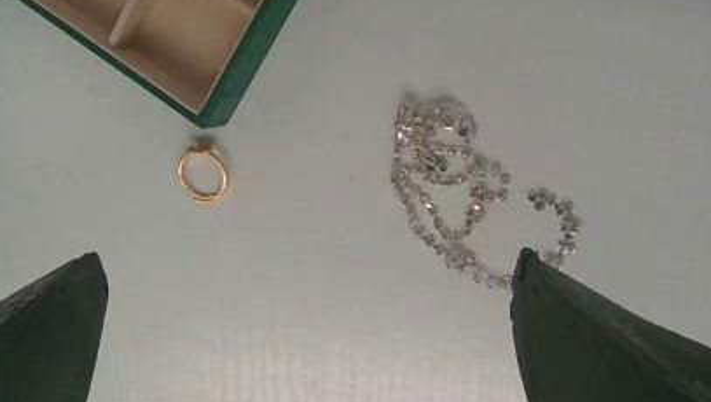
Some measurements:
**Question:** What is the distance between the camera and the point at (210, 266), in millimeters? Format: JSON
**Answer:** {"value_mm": 307}

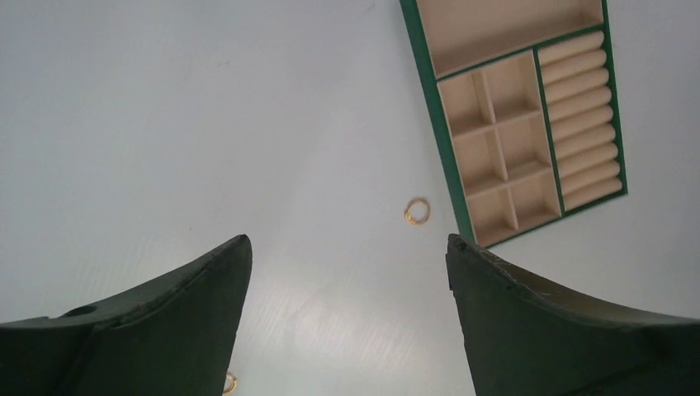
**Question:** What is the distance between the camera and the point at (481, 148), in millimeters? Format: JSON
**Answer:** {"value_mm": 296}

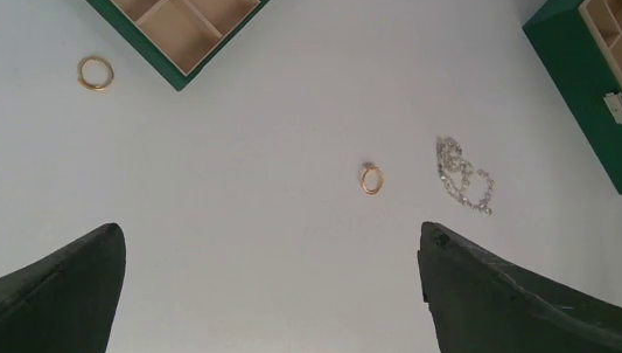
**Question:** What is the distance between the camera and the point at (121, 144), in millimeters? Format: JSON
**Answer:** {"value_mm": 328}

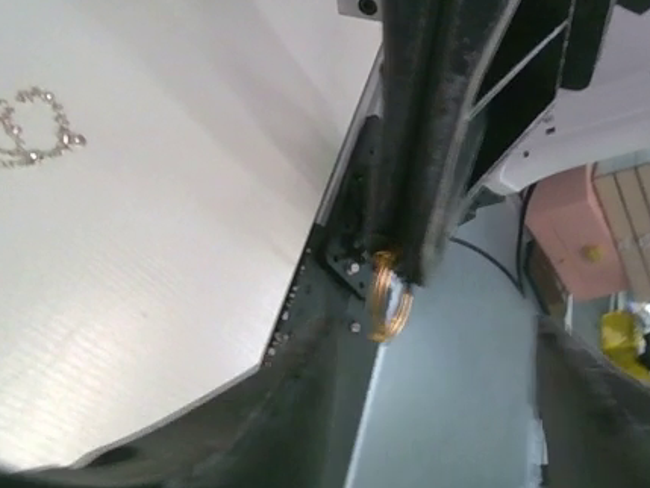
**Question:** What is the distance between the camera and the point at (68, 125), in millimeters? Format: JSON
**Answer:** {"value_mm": 430}

